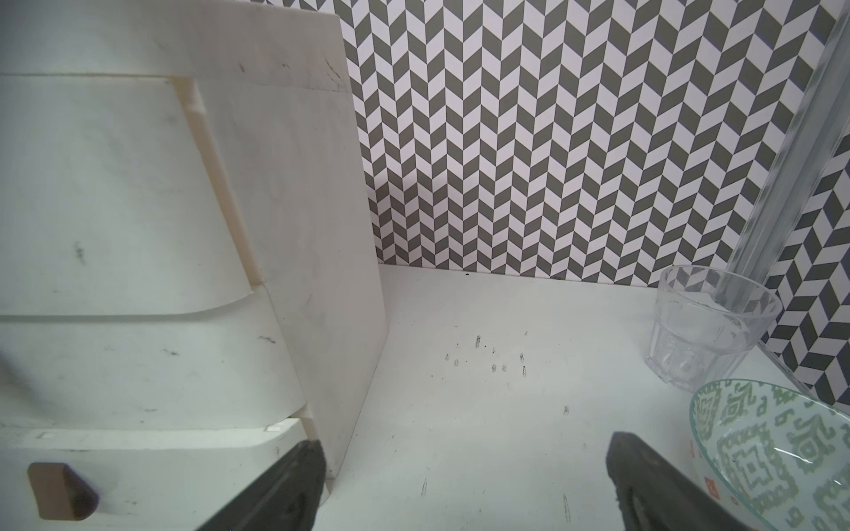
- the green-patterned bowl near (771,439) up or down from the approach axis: down
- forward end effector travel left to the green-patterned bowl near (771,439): 75 millimetres
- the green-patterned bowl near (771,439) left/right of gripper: right
